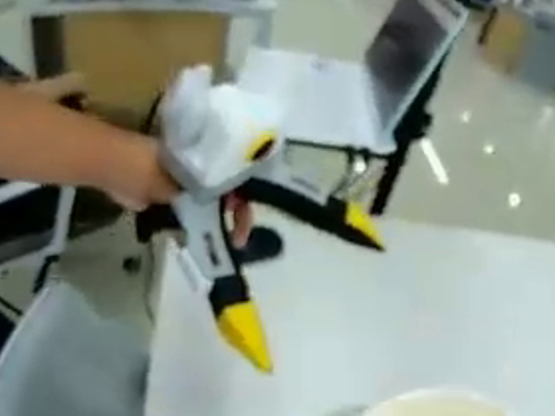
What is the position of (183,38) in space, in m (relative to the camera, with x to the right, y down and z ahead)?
(-0.431, -0.791, 1.797)

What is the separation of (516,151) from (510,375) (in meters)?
3.170

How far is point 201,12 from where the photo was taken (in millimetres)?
1723

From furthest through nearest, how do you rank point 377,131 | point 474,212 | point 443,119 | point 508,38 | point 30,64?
point 508,38 > point 443,119 > point 474,212 > point 30,64 > point 377,131

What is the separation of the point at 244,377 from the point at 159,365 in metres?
0.106

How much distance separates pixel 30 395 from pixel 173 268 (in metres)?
0.303

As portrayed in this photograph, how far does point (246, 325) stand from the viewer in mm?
255

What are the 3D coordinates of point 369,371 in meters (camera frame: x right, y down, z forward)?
(0.118, 0.208, 0.501)

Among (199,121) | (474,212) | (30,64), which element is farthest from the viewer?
(474,212)

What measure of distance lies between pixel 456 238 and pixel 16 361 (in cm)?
71.1

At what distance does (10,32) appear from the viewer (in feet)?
10.960

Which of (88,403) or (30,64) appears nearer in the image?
(88,403)

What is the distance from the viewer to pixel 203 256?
0.891ft

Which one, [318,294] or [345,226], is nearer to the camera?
[345,226]

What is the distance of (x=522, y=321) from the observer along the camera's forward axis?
602 mm

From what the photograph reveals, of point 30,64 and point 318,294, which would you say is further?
point 30,64

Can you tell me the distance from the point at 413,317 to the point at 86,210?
77.7cm

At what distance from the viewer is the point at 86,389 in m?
0.372

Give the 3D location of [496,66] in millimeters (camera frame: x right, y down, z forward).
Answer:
(2576, -1831, 4427)

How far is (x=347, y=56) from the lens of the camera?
334.6cm

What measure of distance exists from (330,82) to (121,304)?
993 millimetres

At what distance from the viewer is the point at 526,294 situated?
651 mm

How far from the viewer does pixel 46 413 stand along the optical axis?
0.311 metres
